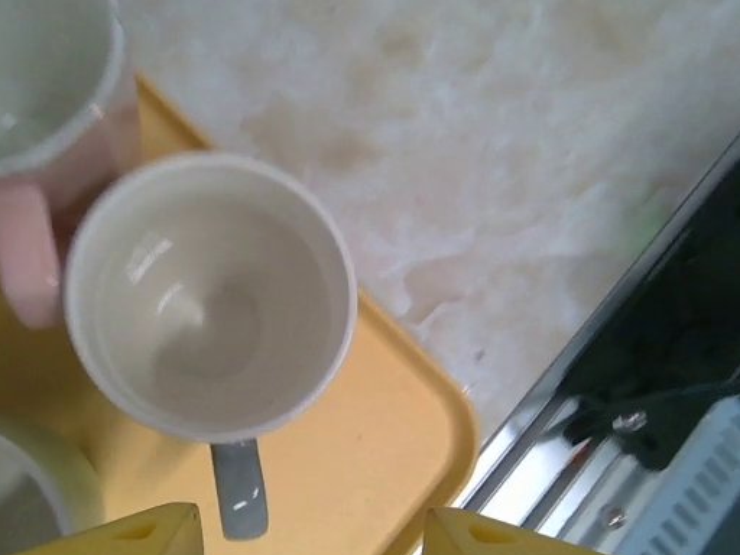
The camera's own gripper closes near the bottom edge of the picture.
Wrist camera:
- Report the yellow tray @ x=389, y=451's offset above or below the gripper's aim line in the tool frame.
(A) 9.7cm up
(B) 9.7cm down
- (B) 9.7cm down
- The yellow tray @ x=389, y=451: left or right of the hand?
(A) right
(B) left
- (A) right
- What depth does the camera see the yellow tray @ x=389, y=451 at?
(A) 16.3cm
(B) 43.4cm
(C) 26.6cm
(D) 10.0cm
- (C) 26.6cm
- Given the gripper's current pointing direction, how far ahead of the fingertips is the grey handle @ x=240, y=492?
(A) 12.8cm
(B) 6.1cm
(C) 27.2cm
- (B) 6.1cm
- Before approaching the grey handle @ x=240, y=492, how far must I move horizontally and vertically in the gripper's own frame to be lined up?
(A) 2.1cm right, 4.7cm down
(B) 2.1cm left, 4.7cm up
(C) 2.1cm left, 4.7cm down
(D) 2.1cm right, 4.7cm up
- (C) 2.1cm left, 4.7cm down
